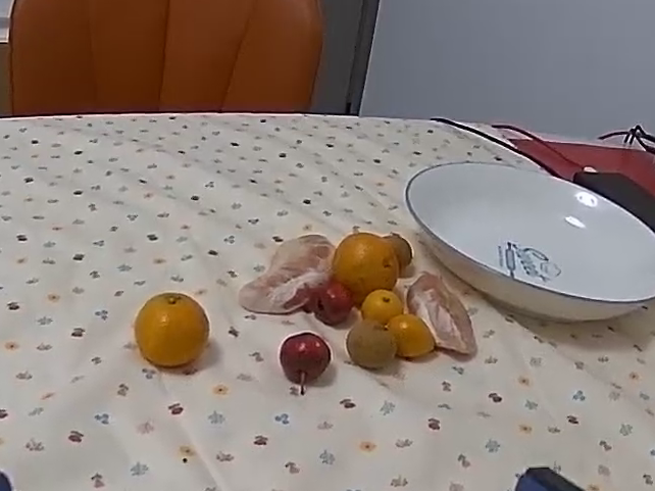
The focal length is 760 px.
Input: The white plate at (533, 241) is fixed in place; which horizontal direction should the red apple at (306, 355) be shifted to reach it?
Output: Right
Input: Based on the photo, is the orange at (170, 328) too wide to grip with fingers that open to 21 millimeters?
Output: Yes
Input: On the screen, to get to the white plate at (533, 241), which vertical direction does the red apple need to take?
Output: Up
Input: State whether the orange at (170, 328) lies to the right or left of the white plate at (533, 241) as seen in the image.
Output: Left
Input: Along the camera's depth axis, is the white plate at (533, 241) farther or closer than the orange at (170, 328)?
Output: Farther
Input: is the orange at (170, 328) down or up from the white plate at (533, 241) in the frame
Output: Down
